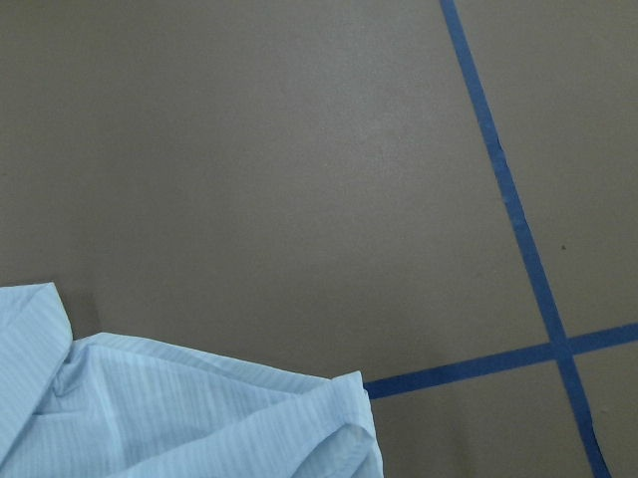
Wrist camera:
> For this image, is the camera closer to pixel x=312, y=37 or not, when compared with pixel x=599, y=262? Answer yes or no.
No
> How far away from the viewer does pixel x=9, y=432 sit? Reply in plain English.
The depth is 10.4 inches.
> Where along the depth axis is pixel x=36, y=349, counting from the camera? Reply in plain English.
Estimated at 10.9 inches.
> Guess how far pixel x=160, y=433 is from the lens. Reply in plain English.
Approximately 10.4 inches.
